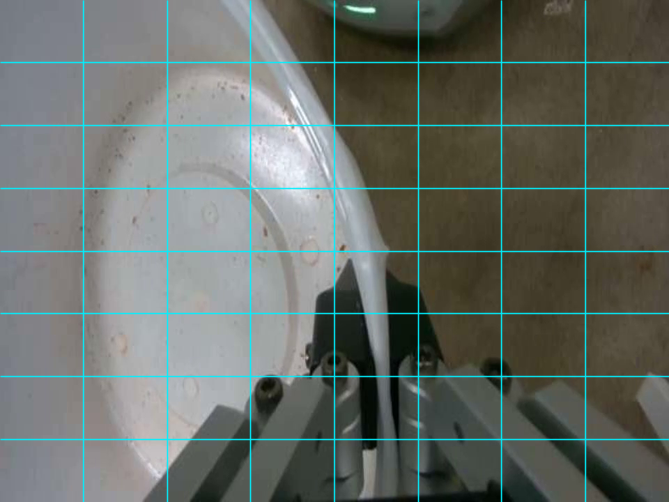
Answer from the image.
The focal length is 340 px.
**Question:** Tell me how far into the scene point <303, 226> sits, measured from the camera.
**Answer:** 173mm.

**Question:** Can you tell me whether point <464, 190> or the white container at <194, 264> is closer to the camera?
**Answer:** The white container at <194, 264>.

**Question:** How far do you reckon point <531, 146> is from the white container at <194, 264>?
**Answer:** 657mm.

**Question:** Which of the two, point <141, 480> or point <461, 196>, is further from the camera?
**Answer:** Point <461, 196>.

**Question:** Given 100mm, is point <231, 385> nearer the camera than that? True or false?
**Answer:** False.

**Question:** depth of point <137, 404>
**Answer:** 206mm.

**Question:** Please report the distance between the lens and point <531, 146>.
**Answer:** 642mm.

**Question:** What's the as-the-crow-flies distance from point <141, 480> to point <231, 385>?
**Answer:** 74mm.

